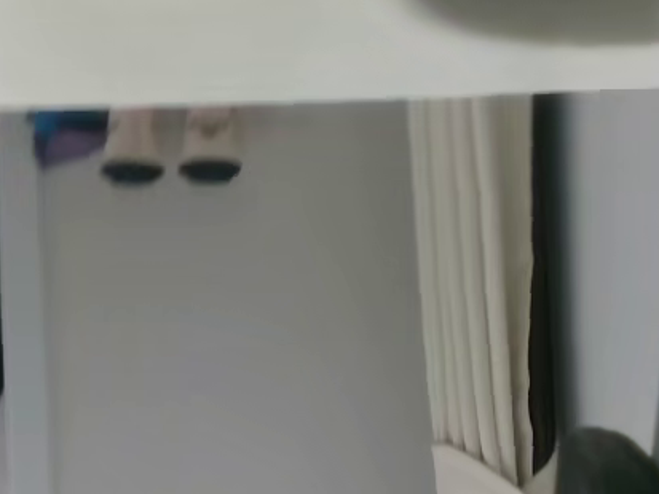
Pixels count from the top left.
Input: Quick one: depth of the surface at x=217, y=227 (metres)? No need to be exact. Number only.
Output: 1.4
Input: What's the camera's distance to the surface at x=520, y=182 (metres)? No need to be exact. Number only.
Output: 1.1
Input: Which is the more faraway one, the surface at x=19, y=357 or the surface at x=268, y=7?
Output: surface at x=19, y=357
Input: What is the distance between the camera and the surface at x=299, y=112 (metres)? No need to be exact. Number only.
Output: 1.4
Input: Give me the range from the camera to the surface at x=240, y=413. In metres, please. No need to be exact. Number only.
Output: 1.4
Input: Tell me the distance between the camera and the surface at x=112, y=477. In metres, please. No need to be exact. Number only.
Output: 1.4
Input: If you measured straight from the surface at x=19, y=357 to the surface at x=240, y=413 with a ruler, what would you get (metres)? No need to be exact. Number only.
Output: 0.3
